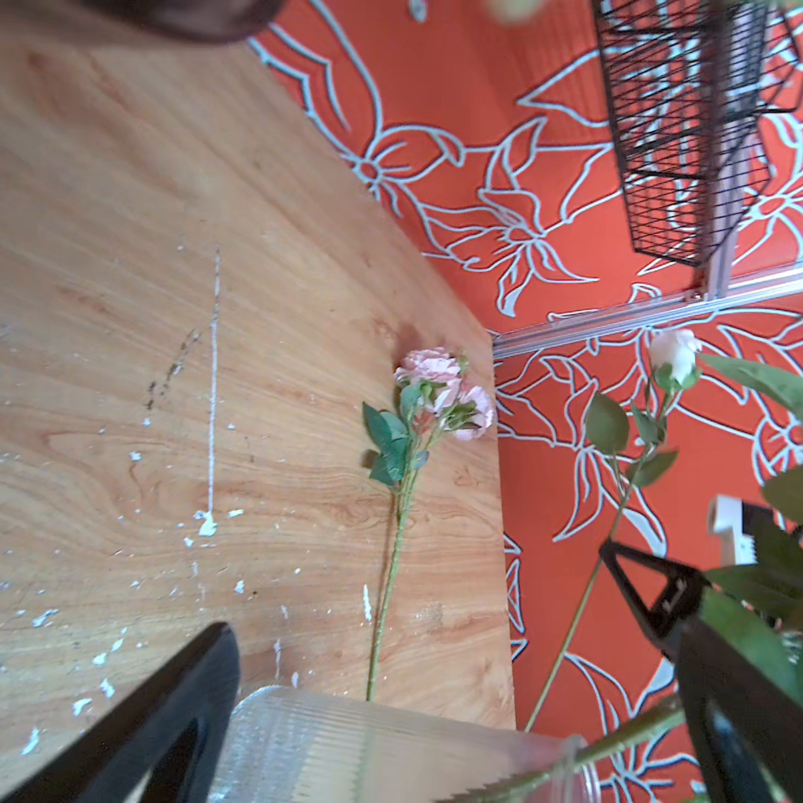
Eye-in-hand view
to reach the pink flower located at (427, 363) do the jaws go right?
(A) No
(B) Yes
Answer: (A) No
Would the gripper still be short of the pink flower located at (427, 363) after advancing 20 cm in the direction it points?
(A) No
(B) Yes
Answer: (B) Yes
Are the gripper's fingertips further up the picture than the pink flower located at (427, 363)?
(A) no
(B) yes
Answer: (A) no
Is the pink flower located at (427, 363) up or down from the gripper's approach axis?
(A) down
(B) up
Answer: (A) down
